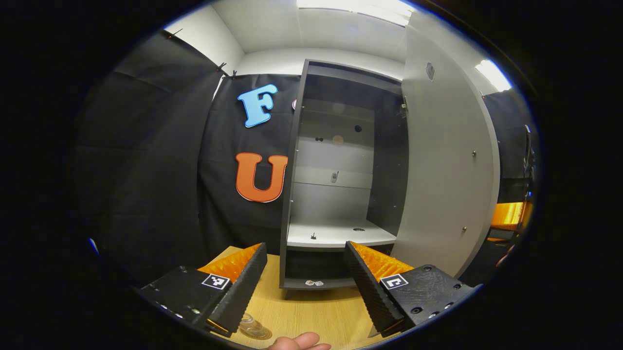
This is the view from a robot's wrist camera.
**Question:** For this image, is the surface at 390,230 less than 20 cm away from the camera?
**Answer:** No.

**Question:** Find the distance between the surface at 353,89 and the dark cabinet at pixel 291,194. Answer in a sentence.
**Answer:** The estimated distance from the dark cabinet at pixel 291,194 to the surface at 353,89 is 46.6 cm.

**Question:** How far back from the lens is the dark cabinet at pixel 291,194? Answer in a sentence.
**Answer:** In this image, the depth of the dark cabinet at pixel 291,194 is roughly 38.8 cm.

